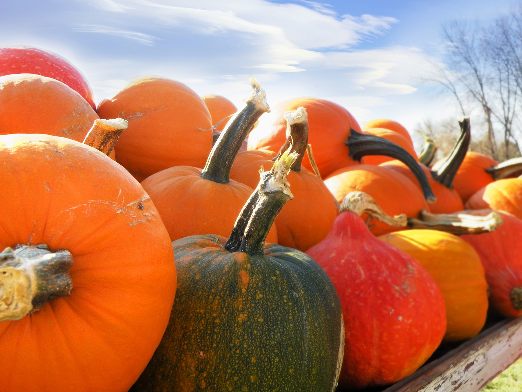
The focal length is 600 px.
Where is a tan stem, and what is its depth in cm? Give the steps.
Position in the image: (456, 223)
Opposite edges: (408, 222), (501, 223)
Size in pixels = sqrt((501 - 408)^2 + (223 - 222)^2) = 93 px
Physical size: about 16.5 cm
Depth = focal length * physical size / size in pixels = 600 * 16.5 / 93 = 106.5 cm
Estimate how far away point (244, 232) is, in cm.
66.2
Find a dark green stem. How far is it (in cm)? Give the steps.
Position in the image: (234, 137)
Opposite edges: (209, 179), (262, 90)
Size in pixels = sqrt((262 - 209)^2 + (179 - 90)^2) = 104 px
Physical size: about 14.3 cm
Depth = focal length * physical size / size in pixels = 600 * 14.3 / 104 = 82.5 cm
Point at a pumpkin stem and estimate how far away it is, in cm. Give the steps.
Position in the image: (262, 208)
Opposite edges: (239, 251), (290, 145)
Size in pixels = sqrt((290 - 239)^2 + (251 - 145)^2) = 118 px
Physical size: about 12.4 cm
Depth = focal length * physical size / size in pixels = 600 * 12.4 / 118 = 63.1 cm
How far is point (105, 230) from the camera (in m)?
0.54
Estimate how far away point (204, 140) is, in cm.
98.6
